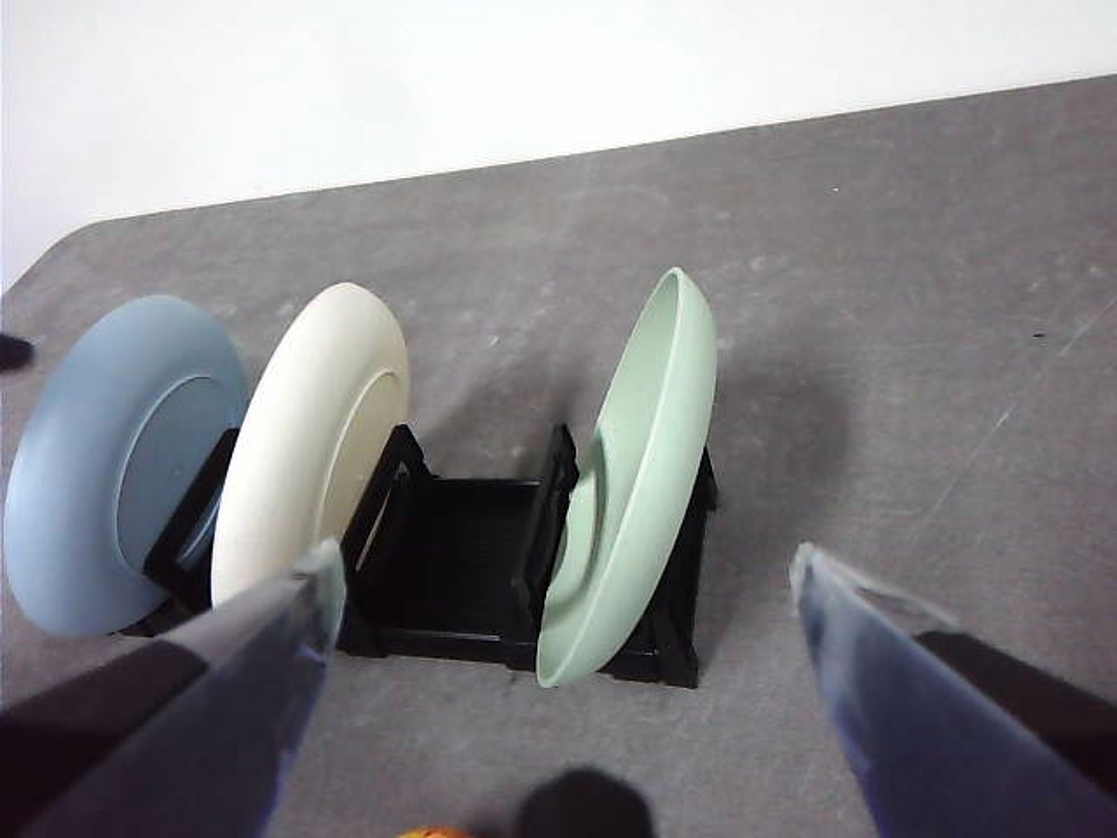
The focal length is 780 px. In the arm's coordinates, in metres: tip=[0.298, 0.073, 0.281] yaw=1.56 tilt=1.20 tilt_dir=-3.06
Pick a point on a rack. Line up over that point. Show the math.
Rack: pixel (456, 585)
Spot straight below the gripper: below the image
Gap right in the image ≈ -0.128 m
Gap up in the image ≈ 0.192 m
Image right, in the arm's axes = (cos(yaw), sin(yaw)) = (cos(1.56), sin(1.56)) = (0.011, 1.000)
Image up, in the arm's axes = (-sin(yaw), cos(yaw)) = (-1.000, 0.011)
Move = gap right × image right + gap up × image up = -0.128 × (0.011, 1.000) + 0.192 × (-1.000, 0.011) = (-0.193, -0.126) m
New position = tip + move = (0.298, 0.073) + (-0.193, -0.126) = (0.105, -0.053) m
Length of the move = √((-0.193)² + (-0.126)²) = 0.230 m
Lined up before moving (within 0.02 m)? 0.230 ≥ 0.02, so no
